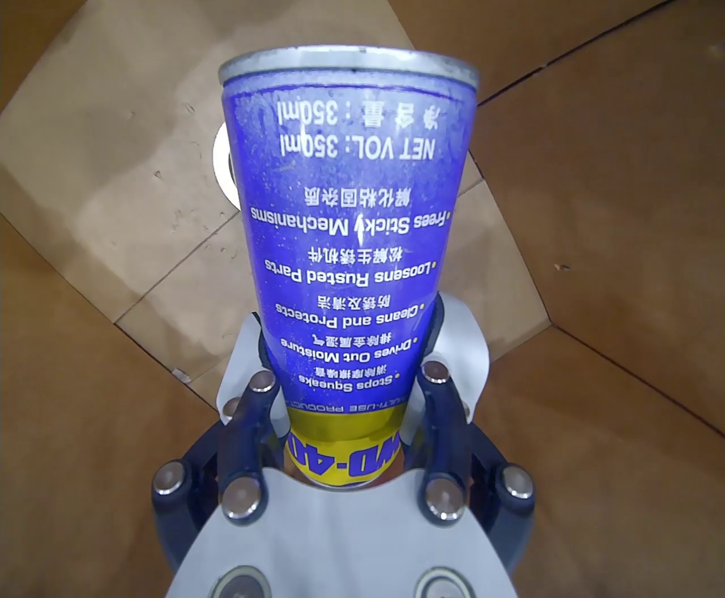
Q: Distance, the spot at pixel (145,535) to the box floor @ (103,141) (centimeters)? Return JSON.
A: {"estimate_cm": 18.9}
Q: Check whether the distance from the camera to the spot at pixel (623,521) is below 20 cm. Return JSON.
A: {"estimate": true}
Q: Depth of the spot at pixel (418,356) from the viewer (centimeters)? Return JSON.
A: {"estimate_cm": 9.2}
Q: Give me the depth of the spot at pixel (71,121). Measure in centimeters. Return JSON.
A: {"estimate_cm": 12.2}
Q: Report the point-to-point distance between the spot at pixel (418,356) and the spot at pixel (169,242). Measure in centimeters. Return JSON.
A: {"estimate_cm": 14.6}
